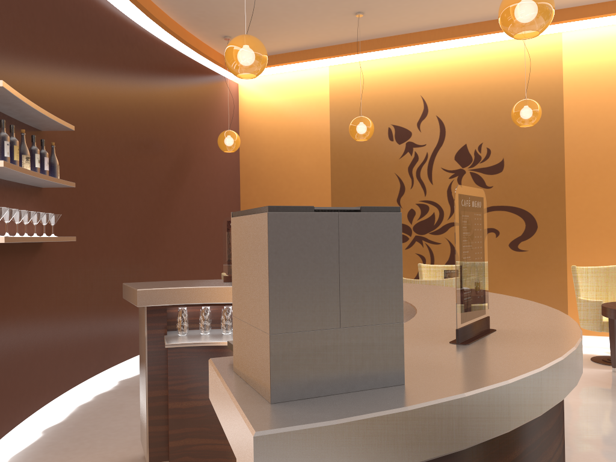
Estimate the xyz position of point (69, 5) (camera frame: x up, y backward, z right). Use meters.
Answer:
(1.98, -4.68, -2.09)

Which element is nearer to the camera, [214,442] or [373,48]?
[214,442]

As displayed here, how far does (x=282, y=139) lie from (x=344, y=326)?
24.1 feet

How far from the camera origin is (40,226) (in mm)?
4112

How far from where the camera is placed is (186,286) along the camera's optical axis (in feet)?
10.3

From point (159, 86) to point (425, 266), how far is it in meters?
3.93

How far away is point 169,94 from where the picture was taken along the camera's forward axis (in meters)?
6.65

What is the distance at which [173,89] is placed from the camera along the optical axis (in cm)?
674

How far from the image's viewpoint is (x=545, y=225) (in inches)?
265

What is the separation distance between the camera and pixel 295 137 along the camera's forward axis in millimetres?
8039

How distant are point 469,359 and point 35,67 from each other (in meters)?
4.09

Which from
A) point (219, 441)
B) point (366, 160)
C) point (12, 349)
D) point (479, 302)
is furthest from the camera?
point (366, 160)

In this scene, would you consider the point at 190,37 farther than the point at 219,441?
Yes

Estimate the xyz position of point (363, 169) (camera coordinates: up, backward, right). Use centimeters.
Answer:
(88, -764, 79)

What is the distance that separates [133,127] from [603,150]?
5.55 metres

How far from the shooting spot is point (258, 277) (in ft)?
3.18

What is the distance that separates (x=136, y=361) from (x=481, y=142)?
507cm

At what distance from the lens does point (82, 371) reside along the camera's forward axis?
480cm

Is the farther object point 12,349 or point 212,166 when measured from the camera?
point 212,166

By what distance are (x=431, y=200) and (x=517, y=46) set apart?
2.25 meters

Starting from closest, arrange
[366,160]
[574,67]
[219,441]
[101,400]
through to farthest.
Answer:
[219,441]
[101,400]
[574,67]
[366,160]

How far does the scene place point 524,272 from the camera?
6.82 metres

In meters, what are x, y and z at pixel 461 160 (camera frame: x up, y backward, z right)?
(0.94, -7.12, 2.05)
